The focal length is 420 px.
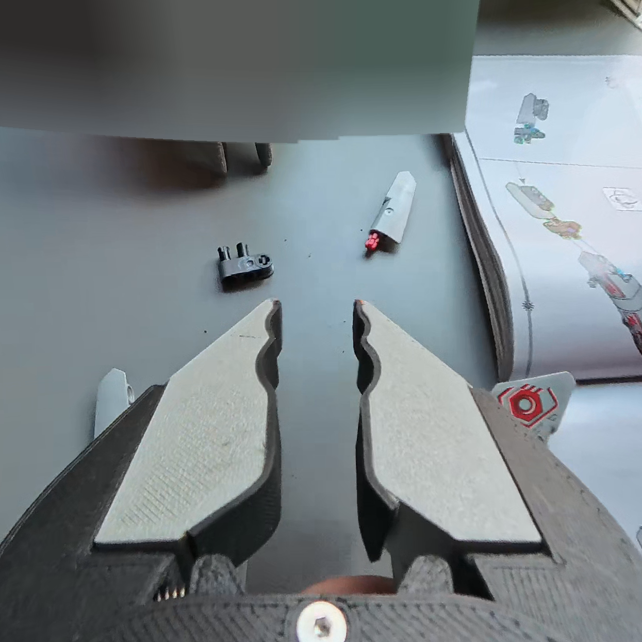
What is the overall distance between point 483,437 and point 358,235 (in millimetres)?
130

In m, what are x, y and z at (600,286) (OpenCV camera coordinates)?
(0.107, -0.012, 0.159)

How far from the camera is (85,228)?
0.192m

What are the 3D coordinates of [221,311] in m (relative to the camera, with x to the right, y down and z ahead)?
(-0.042, -0.003, 0.176)

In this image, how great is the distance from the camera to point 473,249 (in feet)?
0.634

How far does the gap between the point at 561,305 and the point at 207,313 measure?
139mm

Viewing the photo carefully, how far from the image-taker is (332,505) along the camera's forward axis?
14.5cm

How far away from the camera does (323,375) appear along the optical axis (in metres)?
0.166

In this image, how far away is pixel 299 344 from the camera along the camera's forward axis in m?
0.171

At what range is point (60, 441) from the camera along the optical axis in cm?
15.2

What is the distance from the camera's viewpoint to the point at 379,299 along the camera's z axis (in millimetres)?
181

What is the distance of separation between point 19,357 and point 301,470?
121mm

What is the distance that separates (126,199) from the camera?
0.199 metres

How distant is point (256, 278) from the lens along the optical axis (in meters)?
0.183

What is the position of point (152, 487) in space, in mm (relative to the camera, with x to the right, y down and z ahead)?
(-29, 29, 70)
